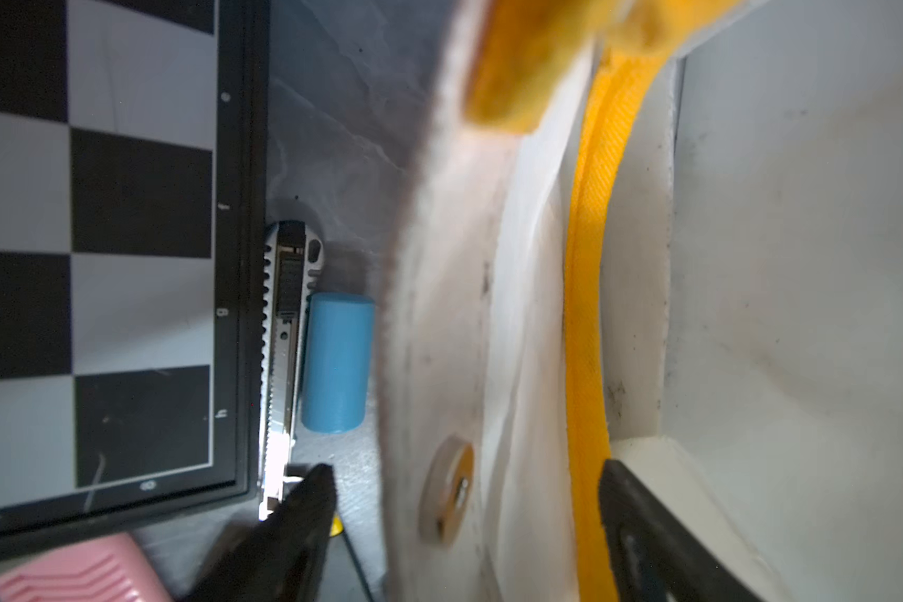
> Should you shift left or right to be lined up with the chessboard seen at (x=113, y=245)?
Left
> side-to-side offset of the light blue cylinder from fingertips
Left 2.4 in
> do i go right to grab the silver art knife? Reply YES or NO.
NO
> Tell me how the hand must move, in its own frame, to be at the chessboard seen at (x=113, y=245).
Left 4.5 in, up 1.9 in, forward 1.7 in
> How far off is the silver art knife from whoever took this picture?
Approx. 6.3 in
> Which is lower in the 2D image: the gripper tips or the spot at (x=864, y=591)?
The spot at (x=864, y=591)
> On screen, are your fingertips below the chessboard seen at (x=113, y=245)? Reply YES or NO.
YES
